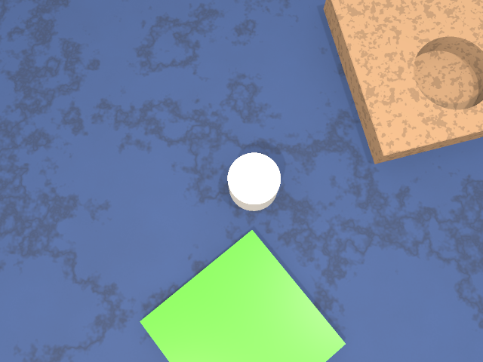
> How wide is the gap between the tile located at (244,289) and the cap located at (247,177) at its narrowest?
1.2cm
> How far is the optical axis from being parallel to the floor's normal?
13°
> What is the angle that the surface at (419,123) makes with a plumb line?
90°
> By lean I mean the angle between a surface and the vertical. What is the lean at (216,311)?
90°
